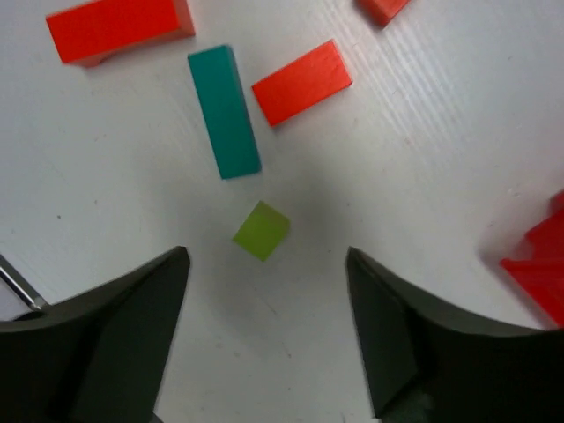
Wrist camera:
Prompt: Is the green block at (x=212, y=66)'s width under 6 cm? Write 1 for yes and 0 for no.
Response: 1

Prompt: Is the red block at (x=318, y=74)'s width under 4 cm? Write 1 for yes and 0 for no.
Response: 1

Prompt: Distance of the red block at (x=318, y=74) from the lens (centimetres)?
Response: 18.1 cm

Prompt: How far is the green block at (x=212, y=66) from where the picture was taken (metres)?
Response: 0.198 m

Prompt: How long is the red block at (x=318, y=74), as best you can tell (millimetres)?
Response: 49 mm

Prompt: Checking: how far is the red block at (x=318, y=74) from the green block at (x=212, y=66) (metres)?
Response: 0.063 m

